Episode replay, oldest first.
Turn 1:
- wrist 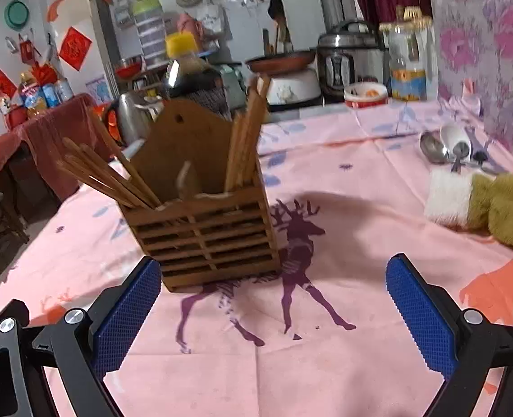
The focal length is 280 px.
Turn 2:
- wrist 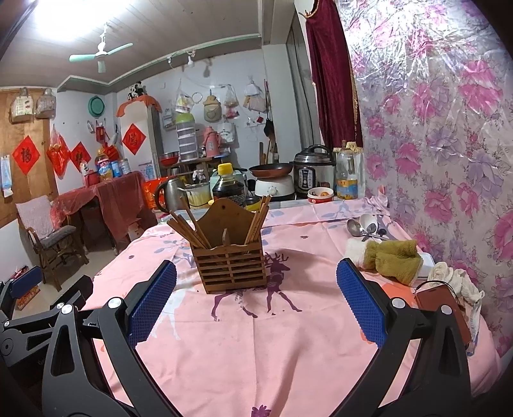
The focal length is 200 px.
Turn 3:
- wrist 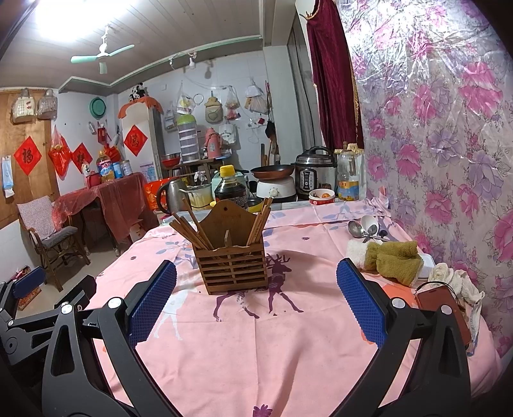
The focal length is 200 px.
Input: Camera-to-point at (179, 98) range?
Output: About 236.5 cm.
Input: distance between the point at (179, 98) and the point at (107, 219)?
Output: About 191.7 cm.
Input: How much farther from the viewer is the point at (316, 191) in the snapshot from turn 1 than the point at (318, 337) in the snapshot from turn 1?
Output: About 18.2 cm.
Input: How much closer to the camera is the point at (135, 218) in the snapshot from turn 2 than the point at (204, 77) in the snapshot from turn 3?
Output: 36.3 cm.
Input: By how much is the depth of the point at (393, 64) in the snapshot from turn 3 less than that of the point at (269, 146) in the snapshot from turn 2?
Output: 212.4 cm.
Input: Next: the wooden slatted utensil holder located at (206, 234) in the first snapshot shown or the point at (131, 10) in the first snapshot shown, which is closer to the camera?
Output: The wooden slatted utensil holder located at (206, 234) in the first snapshot shown.
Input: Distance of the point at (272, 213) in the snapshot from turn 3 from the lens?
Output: About 80.8 cm.
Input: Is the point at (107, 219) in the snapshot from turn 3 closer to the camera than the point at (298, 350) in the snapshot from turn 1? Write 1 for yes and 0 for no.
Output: 0
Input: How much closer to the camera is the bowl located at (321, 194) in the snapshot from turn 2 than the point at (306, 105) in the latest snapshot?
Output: 130.4 cm.
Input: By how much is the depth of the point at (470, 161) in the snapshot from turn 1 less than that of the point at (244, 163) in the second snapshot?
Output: 226.4 cm.
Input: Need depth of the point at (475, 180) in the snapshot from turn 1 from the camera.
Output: About 23.9 cm.
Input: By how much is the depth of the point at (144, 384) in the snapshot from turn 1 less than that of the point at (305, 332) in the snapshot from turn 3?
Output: 5.9 cm.
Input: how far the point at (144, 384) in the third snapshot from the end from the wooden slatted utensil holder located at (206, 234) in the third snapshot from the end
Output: About 17.1 cm.
